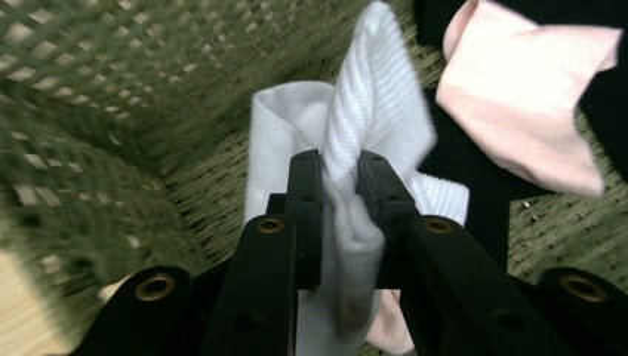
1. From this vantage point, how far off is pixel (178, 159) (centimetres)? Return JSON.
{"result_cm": 20.4}
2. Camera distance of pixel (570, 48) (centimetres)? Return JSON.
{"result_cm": 18.1}
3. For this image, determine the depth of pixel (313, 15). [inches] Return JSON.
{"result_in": 8.1}
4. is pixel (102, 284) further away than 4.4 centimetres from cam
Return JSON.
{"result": true}
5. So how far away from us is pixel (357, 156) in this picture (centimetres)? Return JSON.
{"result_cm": 11.3}
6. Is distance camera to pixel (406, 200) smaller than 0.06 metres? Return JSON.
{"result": false}
